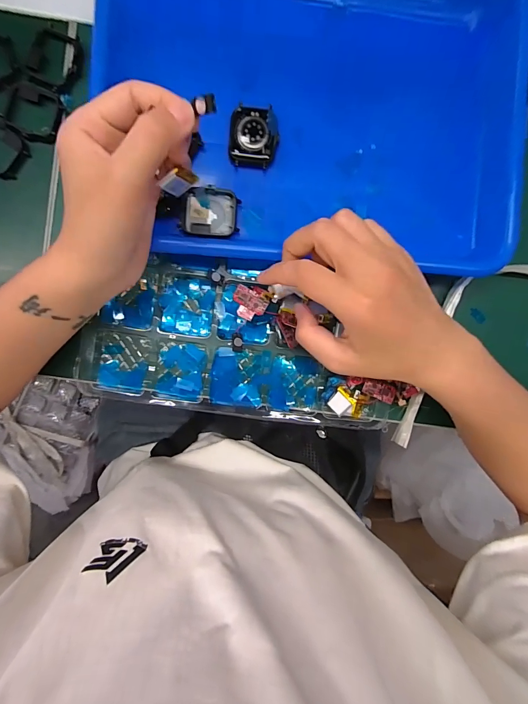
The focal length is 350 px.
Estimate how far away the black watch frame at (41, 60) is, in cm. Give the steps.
Opposite edges: (65, 33), (46, 89)
Real size ≈ 4.8 cm
Size in pixels = √((65 − 46)² + (89 − 33)²) = 59 px
Depth = focal length × real size ÷ size in pixels = 350 × 4.8 ÷ 59 = 28.5 cm
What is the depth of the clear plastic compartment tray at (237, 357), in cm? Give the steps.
Opposite edges: (72, 365), (405, 406)
Real size ≈ 28.2 cm
Size in pixels = √((405 − 72)² + (406 − 365)²) = 336 px
Depth = focal length × real size ÷ size in pixels = 350 × 28.2 ÷ 336 = 29.4 cm
